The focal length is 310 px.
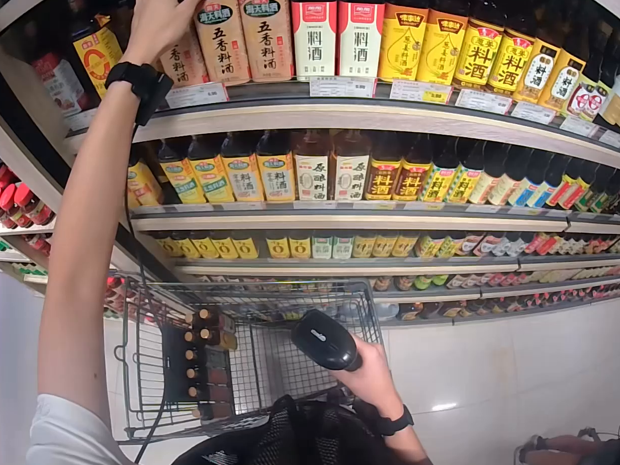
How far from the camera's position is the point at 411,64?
37.9 cm

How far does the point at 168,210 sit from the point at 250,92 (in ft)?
1.296

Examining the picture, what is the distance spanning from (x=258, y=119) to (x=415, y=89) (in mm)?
239

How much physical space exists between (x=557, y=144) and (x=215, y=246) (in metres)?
0.883

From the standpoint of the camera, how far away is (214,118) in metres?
0.444

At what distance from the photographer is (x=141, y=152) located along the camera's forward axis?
57.7 cm

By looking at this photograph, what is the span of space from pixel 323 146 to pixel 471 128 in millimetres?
262

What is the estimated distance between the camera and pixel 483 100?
398 mm

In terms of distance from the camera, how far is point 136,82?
0.257m

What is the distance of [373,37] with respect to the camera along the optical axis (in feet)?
1.140

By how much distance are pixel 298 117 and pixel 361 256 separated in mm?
566

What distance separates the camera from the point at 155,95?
314mm

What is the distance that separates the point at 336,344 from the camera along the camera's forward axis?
0.408 m

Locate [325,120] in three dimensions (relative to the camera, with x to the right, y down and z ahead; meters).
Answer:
(0.022, -0.163, 0.432)

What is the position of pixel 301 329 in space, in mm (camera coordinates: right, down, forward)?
(-12, 139, 432)

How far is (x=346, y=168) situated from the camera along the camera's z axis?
0.579 metres

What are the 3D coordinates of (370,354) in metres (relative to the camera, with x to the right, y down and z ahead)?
(0.089, 0.177, 0.422)

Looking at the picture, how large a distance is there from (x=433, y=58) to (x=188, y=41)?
1.123 feet
